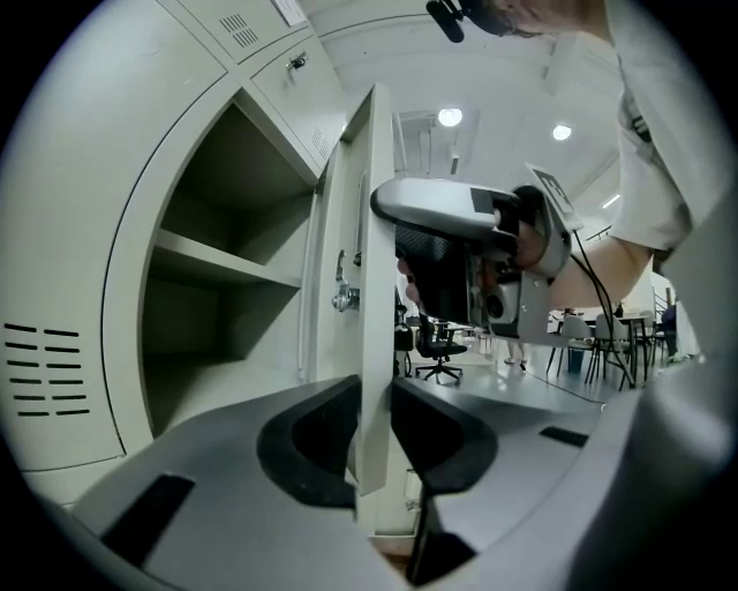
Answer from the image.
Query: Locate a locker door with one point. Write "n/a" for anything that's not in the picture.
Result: (373, 230)
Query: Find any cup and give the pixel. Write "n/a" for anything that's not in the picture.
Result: n/a
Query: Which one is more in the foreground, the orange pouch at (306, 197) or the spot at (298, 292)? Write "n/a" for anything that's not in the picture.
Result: n/a
